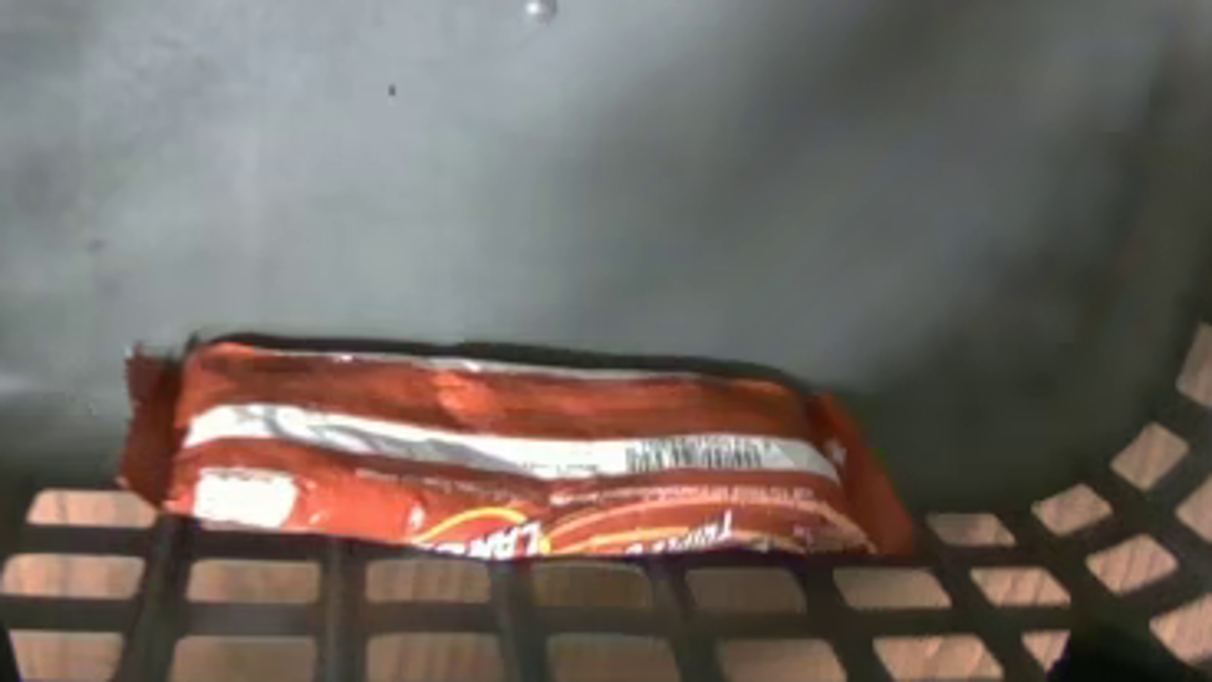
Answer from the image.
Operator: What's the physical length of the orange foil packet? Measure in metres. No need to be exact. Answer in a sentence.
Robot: I make the orange foil packet about 0.18 meters.
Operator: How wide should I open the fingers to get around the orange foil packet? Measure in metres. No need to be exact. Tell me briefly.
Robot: Close to 0.05 meters.
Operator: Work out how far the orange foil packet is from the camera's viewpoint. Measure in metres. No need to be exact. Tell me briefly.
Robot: 0.24 meters or so.
